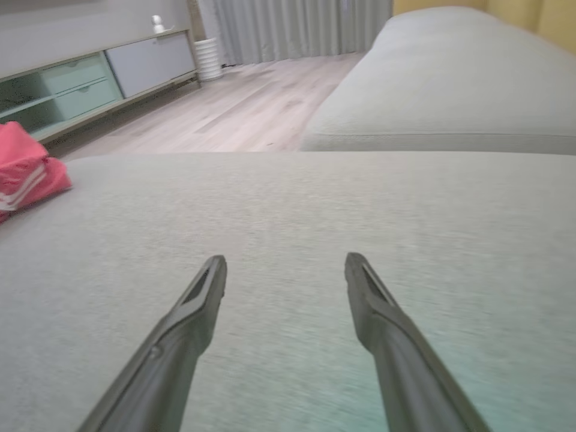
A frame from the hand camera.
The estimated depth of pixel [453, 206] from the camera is 21.5 centimeters.
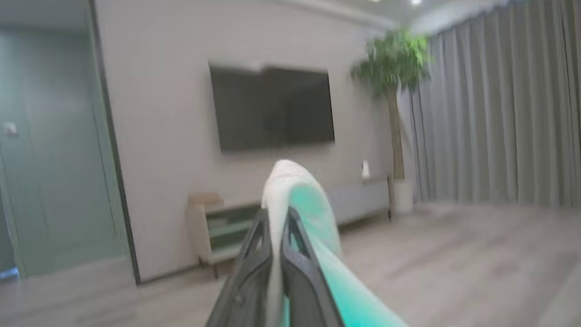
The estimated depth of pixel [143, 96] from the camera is 192.8 centimeters.
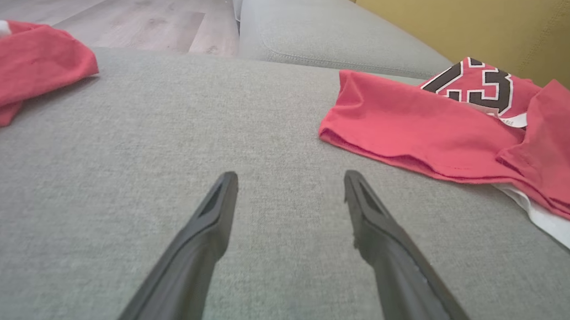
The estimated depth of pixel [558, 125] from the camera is 23.4 centimeters.
